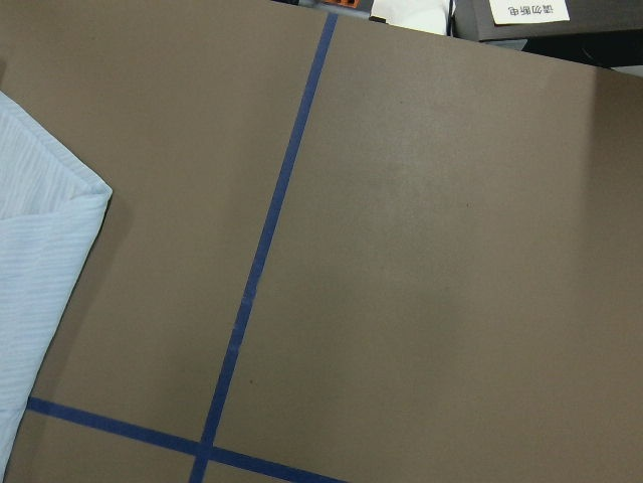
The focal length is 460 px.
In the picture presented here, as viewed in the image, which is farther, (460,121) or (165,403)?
(460,121)

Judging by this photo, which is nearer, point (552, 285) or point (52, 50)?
point (552, 285)

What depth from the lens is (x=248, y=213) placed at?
1.300 ft

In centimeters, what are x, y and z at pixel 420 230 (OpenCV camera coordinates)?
(8.2, -0.8, 39.2)

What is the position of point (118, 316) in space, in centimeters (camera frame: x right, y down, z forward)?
(-16.6, 6.2, 37.7)

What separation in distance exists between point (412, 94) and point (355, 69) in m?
0.058

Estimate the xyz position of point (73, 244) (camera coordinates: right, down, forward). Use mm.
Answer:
(-203, 3, 378)

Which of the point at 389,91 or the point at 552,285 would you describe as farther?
the point at 389,91

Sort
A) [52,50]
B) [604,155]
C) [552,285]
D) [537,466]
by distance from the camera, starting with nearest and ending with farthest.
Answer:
[537,466]
[552,285]
[604,155]
[52,50]

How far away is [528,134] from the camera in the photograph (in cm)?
41.3

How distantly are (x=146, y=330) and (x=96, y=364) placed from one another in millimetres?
45

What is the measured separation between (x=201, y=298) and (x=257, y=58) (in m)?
0.226

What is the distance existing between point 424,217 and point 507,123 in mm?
118

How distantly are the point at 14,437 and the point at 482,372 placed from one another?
362 mm

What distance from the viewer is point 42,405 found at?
0.360 m

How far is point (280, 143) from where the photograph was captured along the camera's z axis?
41.2cm

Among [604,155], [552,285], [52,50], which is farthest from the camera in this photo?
[52,50]

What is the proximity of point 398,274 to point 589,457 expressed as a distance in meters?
0.197

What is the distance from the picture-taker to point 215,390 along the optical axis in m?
0.361

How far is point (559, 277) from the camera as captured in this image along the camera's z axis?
0.382 metres

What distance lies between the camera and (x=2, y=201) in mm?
403

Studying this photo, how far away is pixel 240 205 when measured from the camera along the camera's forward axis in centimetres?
39.8

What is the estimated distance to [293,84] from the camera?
0.427 metres
